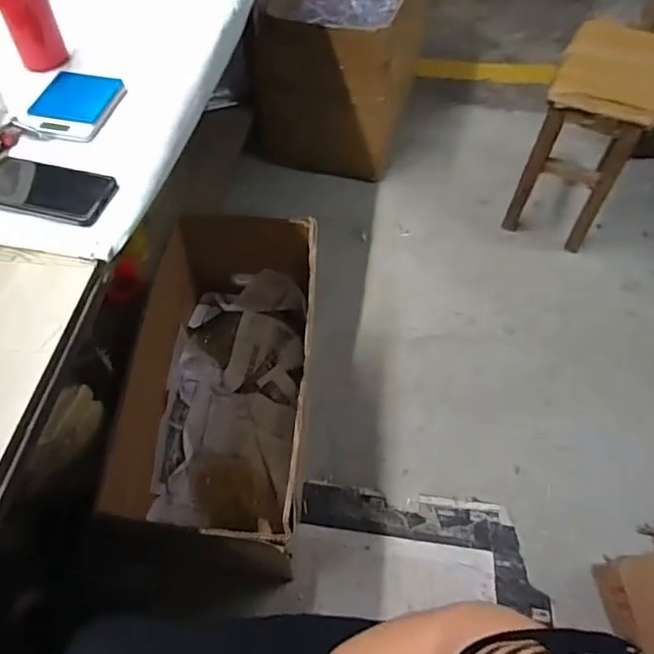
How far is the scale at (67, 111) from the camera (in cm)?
70.6
